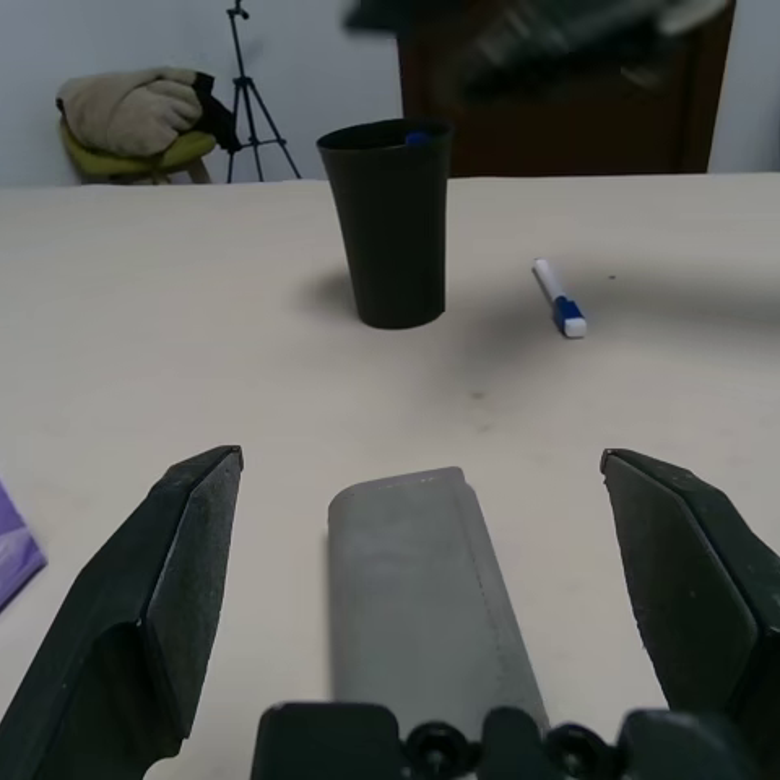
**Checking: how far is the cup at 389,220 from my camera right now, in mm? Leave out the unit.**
370

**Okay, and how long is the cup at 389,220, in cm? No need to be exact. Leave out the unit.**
13

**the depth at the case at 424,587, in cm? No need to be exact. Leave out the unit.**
20

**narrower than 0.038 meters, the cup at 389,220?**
No.

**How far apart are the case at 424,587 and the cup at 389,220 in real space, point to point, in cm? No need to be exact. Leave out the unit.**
23

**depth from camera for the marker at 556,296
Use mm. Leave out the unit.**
410

